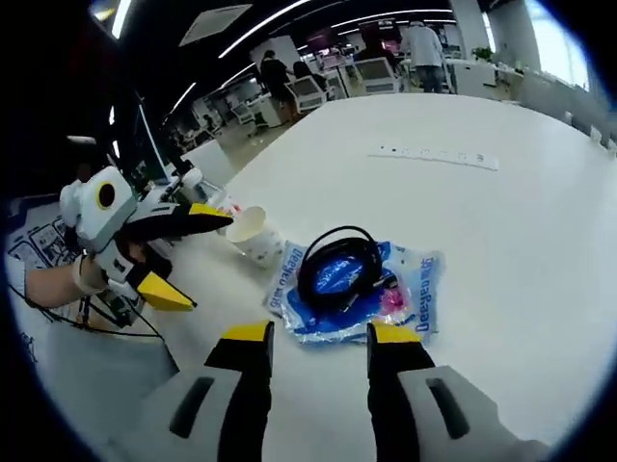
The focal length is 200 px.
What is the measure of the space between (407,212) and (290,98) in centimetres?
336.0

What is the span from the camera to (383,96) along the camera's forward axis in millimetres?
740

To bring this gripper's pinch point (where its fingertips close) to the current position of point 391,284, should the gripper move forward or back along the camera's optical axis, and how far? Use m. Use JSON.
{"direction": "forward", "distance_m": 0.056}

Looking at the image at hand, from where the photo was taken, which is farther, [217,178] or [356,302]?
[217,178]

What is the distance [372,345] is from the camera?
78 mm

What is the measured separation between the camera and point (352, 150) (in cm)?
46.5

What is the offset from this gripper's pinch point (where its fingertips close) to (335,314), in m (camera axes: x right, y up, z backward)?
(0.007, -0.029, -0.076)

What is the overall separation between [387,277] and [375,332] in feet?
0.35

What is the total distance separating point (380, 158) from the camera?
0.40 meters

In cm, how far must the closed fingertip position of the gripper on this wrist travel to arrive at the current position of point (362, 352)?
9.9

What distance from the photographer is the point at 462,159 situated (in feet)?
1.03

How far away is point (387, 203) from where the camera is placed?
0.31 metres

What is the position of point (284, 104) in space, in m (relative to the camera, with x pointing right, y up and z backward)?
(-0.573, 2.227, -2.932)

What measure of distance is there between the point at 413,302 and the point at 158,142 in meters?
0.66

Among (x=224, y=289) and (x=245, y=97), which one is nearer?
(x=224, y=289)

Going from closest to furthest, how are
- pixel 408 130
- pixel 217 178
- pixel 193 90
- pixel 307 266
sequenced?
1. pixel 307 266
2. pixel 408 130
3. pixel 217 178
4. pixel 193 90

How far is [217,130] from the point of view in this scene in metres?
4.56

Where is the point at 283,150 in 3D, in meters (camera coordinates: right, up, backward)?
(-0.115, 0.281, -0.633)

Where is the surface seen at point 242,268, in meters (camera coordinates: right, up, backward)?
(-0.134, -0.060, -0.338)

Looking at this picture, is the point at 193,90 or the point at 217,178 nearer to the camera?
the point at 217,178

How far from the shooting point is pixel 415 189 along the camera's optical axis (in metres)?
0.31

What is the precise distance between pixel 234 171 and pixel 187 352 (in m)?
2.06

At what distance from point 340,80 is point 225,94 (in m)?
3.41

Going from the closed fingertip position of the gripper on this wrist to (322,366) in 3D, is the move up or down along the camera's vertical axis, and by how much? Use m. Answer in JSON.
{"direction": "down", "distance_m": 0.091}

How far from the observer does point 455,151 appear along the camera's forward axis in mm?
336

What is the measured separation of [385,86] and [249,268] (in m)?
2.59

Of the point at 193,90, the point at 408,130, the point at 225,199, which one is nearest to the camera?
the point at 225,199
